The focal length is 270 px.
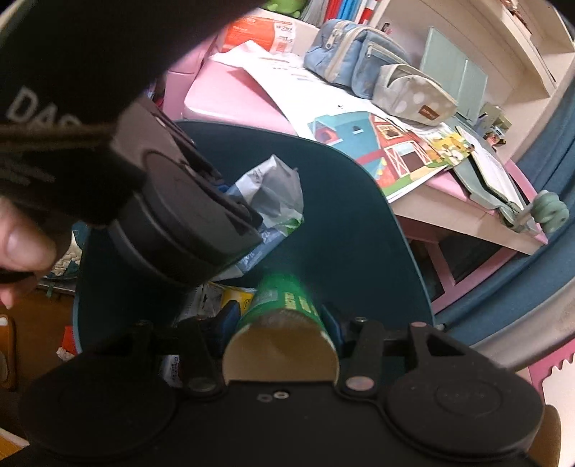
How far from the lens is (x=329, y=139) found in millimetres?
258

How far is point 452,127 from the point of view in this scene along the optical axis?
444mm

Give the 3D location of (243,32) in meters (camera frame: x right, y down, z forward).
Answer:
(-0.064, -0.350, 0.335)

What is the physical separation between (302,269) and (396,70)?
304 millimetres

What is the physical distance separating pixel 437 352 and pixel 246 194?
0.131 meters

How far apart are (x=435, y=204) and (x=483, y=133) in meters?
0.719

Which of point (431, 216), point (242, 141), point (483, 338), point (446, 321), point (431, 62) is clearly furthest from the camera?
point (446, 321)

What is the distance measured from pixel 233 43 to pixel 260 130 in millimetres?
274

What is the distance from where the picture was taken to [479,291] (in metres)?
0.873

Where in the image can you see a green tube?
(284,302)

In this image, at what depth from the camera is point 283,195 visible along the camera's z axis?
0.553ft

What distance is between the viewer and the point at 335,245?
27.8cm

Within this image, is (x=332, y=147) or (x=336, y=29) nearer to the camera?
(x=332, y=147)

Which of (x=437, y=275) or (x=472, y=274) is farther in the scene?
(x=437, y=275)

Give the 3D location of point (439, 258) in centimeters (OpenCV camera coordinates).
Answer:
(74.9, 6.8, 112.1)

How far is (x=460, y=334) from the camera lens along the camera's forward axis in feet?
3.067

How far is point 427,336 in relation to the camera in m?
0.077

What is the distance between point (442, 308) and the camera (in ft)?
3.421
